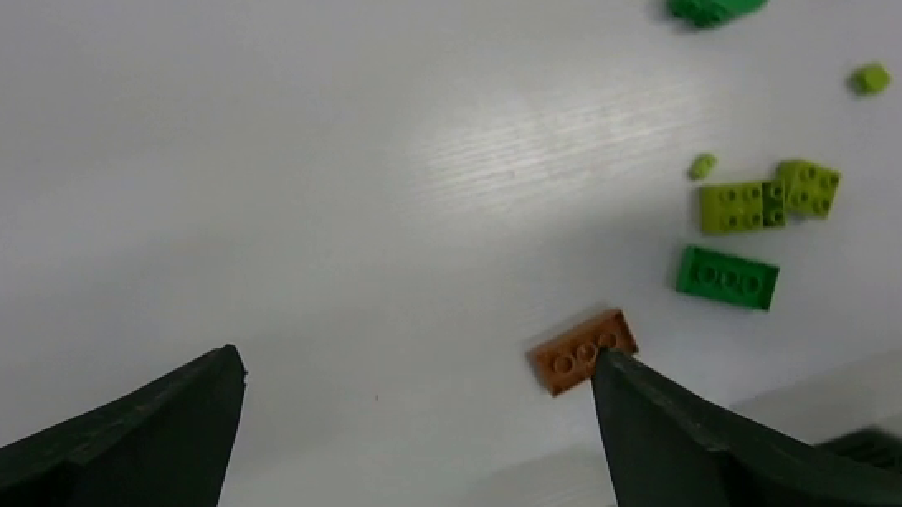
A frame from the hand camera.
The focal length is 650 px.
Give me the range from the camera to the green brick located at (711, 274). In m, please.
0.418 m
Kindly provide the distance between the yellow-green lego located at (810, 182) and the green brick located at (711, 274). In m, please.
0.085 m
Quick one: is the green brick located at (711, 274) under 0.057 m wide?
yes
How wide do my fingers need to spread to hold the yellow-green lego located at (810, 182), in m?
0.036 m
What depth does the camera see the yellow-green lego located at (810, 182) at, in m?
0.409 m
